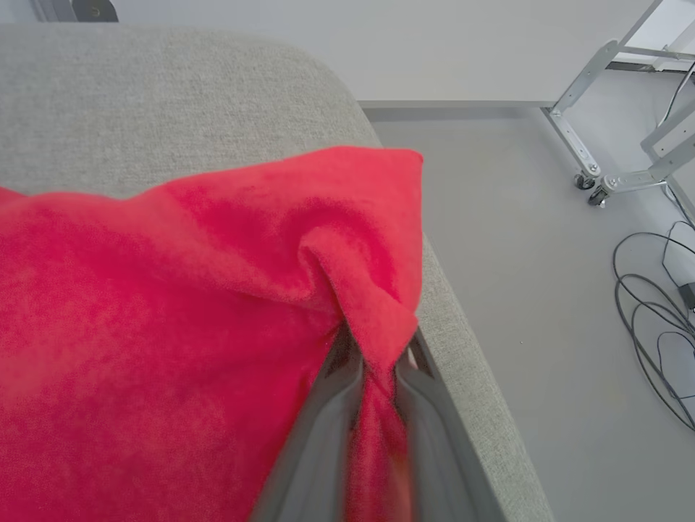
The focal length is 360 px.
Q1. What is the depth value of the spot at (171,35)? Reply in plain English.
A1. From where the picture was taken, the spot at (171,35) is about 26.2 cm away.

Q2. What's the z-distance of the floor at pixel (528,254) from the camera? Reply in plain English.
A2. The floor at pixel (528,254) sits 58.9 cm from the camera.

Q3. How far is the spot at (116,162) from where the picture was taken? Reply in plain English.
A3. In this image, the depth of the spot at (116,162) is roughly 19.7 cm.

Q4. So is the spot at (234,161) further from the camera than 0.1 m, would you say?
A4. yes

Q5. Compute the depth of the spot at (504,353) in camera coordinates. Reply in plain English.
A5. In camera coordinates, the spot at (504,353) has a depth of 50.4 cm.

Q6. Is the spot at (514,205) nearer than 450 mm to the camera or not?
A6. no

